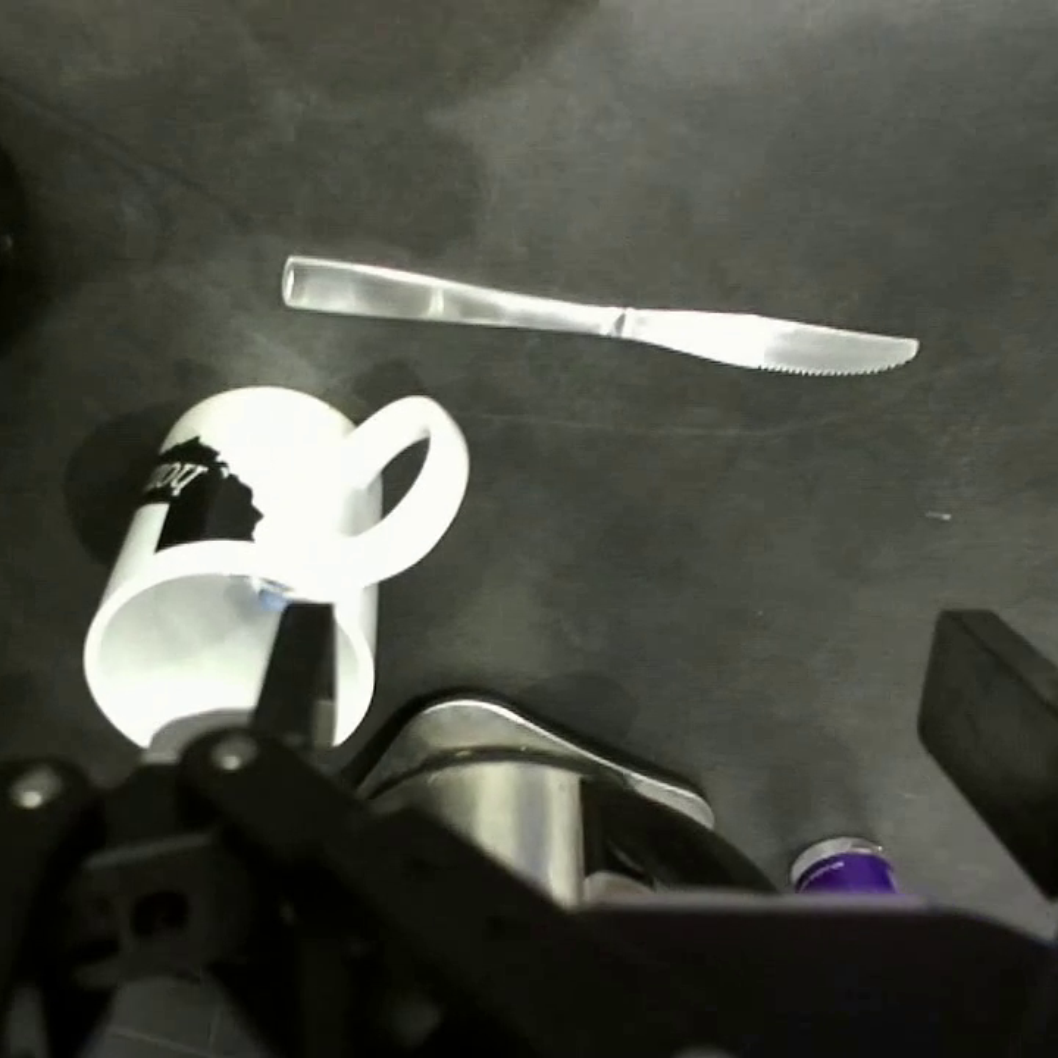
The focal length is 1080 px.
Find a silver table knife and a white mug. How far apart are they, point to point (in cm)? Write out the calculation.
Silver table knife: pixel (525, 312), depth ≈ 36.8 cm
White mug: pixel (213, 506), depth ≈ 31.6 cm
Gap in the image plane ≈ 11.7 cm
Depth gap = 36.8 - 31.6 = 5.2 cm
Total distance = sqrt(gap in the image plane^2 + depth gap^2) = sqrt(11.7^2 + 5.2^2) = 12.8 cm
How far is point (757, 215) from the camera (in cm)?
34.8
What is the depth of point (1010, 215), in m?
0.347
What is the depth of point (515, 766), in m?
0.463
